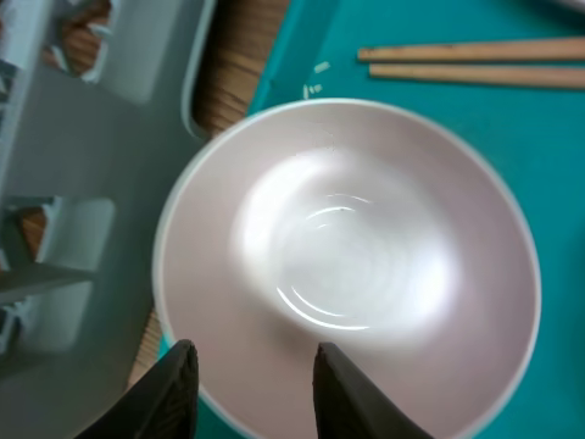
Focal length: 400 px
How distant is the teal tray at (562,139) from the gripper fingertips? 14.4 cm
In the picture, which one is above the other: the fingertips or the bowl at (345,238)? the bowl at (345,238)
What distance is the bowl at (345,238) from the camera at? 16.2 cm
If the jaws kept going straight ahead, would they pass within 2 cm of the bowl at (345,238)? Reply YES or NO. NO
